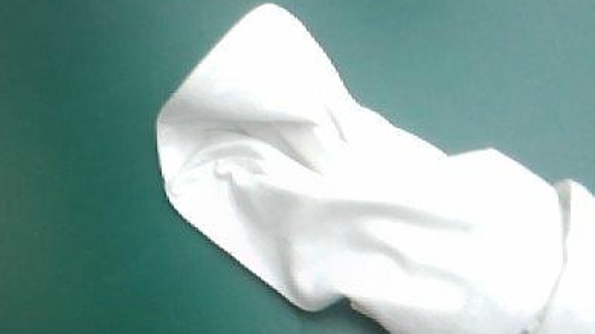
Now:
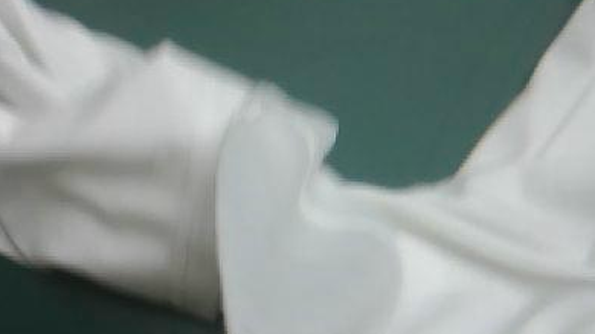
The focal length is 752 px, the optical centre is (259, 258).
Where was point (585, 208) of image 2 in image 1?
out of view
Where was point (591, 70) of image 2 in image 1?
out of view
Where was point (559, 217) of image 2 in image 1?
out of view
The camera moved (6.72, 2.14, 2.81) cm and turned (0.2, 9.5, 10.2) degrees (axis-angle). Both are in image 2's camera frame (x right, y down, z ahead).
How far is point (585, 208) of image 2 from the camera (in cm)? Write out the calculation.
Same point in image 1: out of view, so can't triangulate
Depth by eye ≈ 34.5 cm
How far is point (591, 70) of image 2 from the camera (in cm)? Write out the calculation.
Same point in image 1: out of view, so can't triangulate
Depth by eye ≈ 35.7 cm
